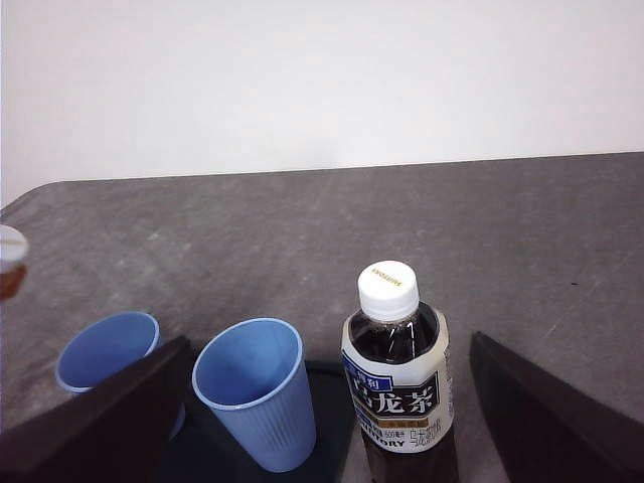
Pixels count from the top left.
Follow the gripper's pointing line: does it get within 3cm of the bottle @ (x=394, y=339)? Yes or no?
no
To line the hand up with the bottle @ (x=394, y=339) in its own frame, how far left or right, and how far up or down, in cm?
right 3.3cm; down 6.1cm
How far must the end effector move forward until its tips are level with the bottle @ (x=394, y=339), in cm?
about 9.6cm
